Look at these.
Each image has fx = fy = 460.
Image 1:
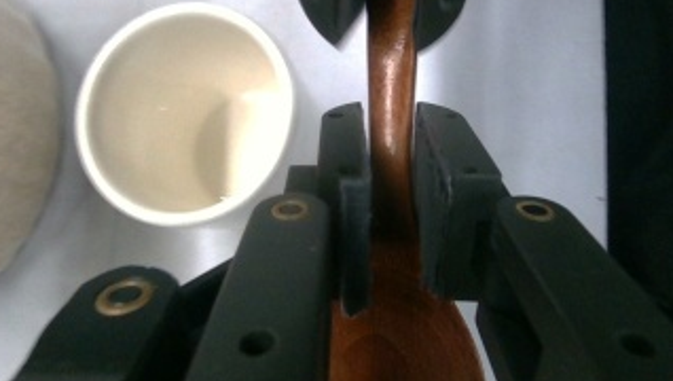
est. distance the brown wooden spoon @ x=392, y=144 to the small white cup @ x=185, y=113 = 0.105m.
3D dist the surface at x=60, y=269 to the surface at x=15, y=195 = 0.045m.
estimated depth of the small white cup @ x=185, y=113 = 0.173m.
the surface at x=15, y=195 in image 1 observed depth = 0.173m.
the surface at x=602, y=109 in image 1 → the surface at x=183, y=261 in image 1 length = 0.182m.
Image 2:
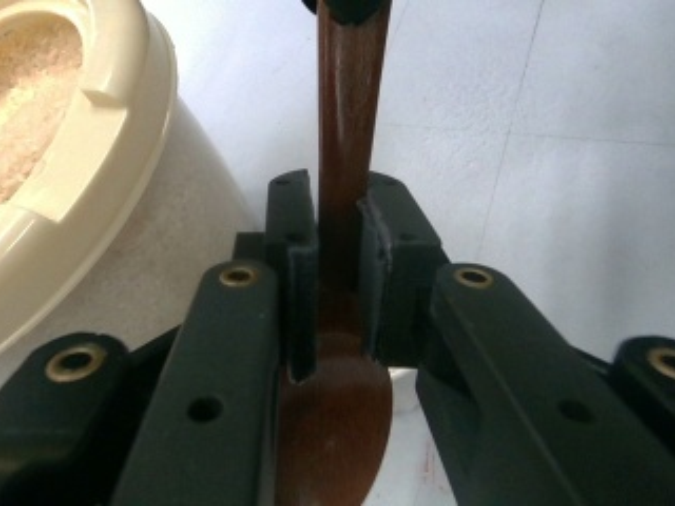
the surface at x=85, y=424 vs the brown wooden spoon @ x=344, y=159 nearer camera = The surface at x=85, y=424.
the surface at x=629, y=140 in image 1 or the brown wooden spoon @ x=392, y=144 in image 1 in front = The brown wooden spoon @ x=392, y=144 in image 1.
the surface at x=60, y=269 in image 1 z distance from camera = 0.203m.
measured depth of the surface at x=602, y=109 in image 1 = 0.177m.
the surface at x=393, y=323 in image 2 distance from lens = 0.087m.
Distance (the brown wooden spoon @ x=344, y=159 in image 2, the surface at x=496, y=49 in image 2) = 0.260m.
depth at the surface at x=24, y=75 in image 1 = 0.172m.
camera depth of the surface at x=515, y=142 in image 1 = 0.181m.
